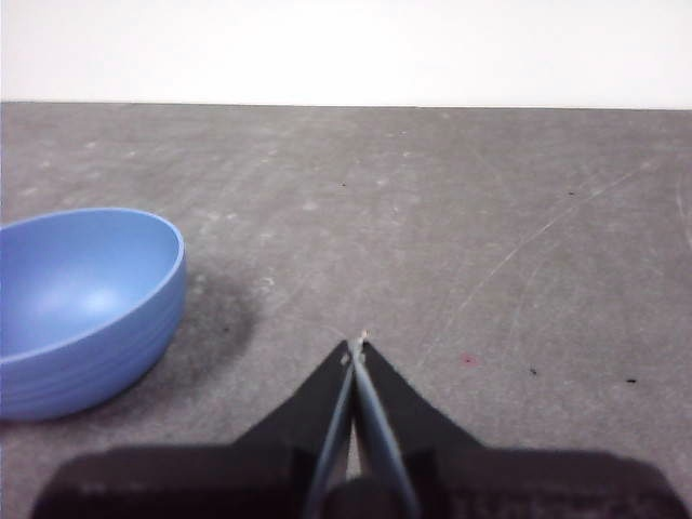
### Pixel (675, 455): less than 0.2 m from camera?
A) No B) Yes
A

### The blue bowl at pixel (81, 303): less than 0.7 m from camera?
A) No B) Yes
B

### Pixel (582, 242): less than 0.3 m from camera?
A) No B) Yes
A

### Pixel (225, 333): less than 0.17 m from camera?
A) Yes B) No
B

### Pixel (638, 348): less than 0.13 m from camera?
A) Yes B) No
B

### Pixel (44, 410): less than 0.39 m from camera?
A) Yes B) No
A

